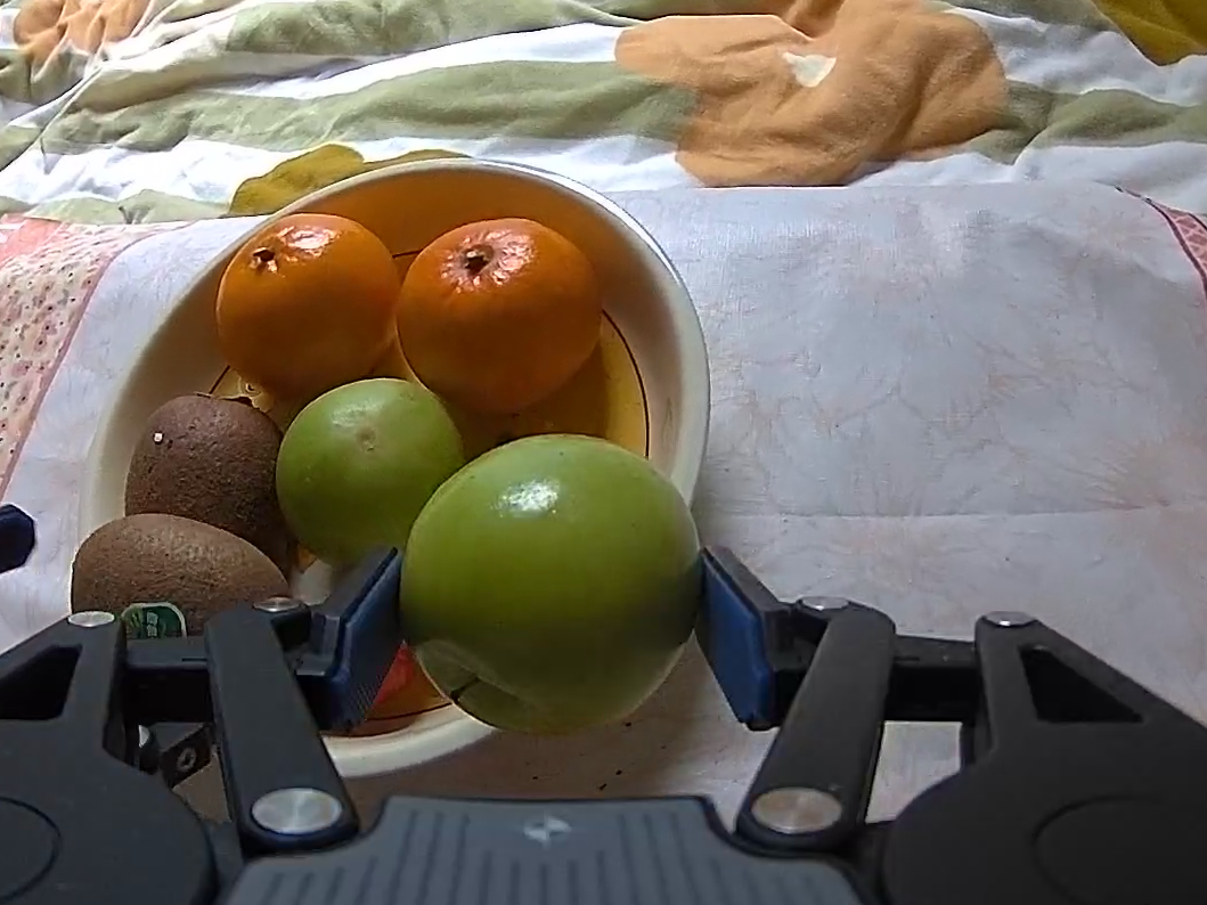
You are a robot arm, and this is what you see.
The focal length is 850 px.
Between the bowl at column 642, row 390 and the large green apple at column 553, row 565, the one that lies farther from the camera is the bowl.
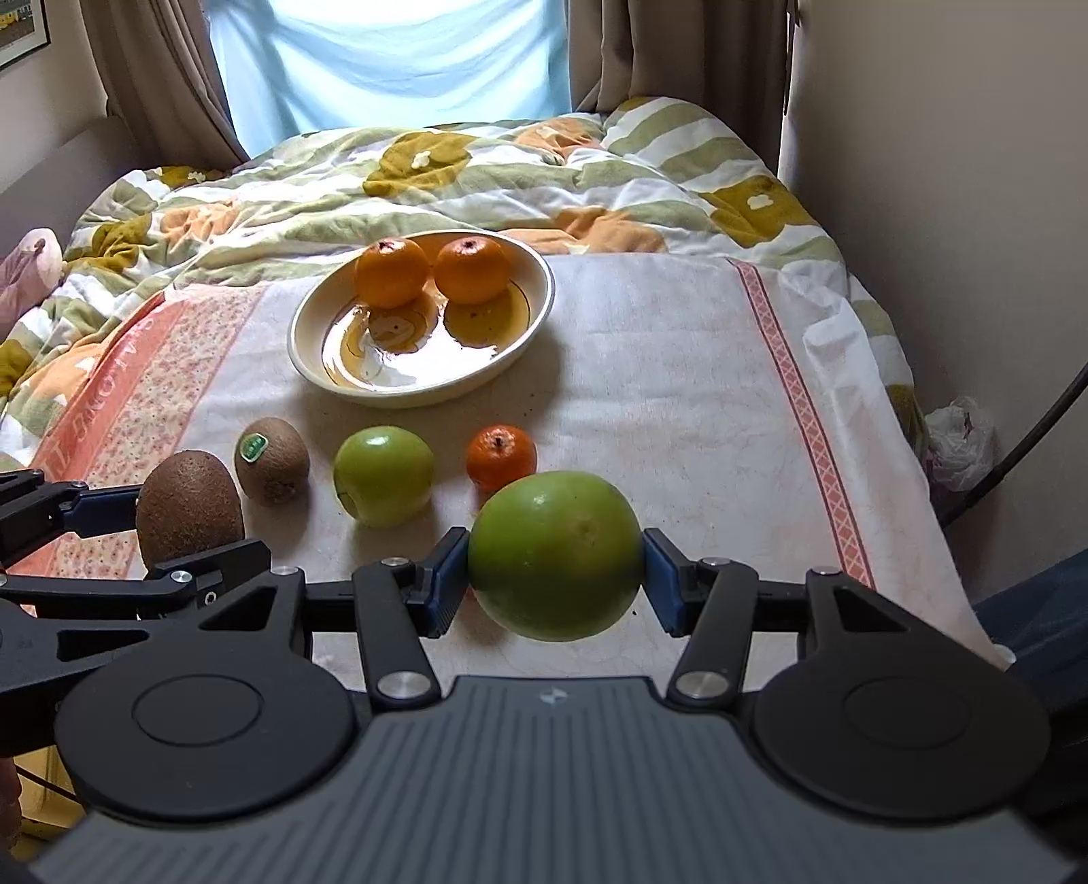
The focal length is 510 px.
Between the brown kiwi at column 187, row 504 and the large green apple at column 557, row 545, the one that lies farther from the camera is the brown kiwi.
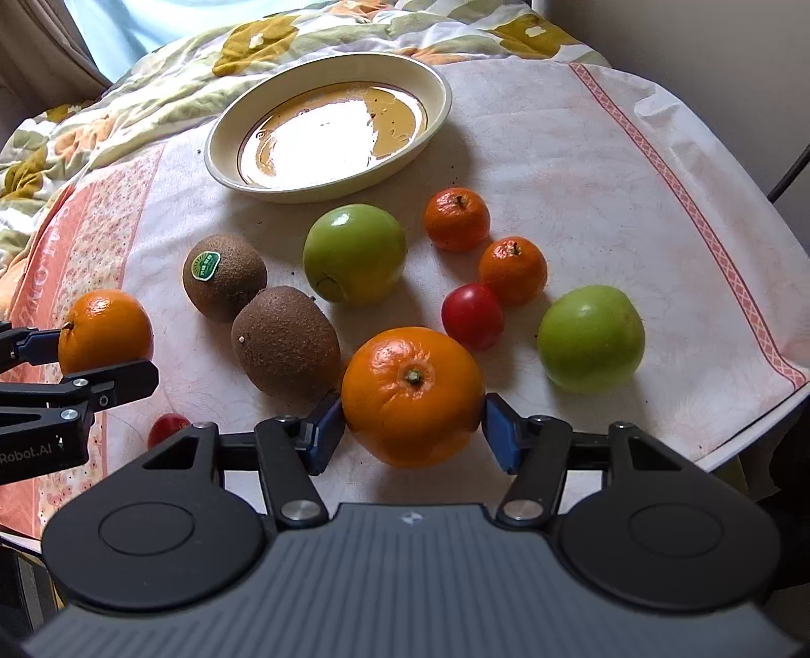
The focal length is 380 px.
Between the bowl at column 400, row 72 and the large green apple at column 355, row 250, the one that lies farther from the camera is the bowl.
